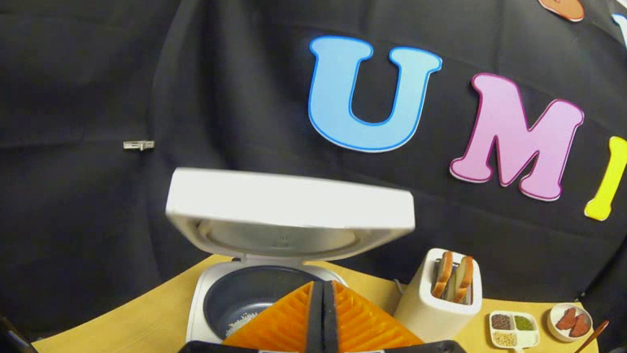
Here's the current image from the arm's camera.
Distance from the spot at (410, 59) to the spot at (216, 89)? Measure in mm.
Straight line: 513 millimetres.
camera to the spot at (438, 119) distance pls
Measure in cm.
About 53.9 centimetres from the camera.
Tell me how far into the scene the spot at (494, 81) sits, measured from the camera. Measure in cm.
It's about 46.2 centimetres away.
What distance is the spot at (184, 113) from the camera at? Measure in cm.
68.7 centimetres.
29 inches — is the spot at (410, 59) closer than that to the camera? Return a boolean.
True
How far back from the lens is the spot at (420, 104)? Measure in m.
Close to 0.543 metres.
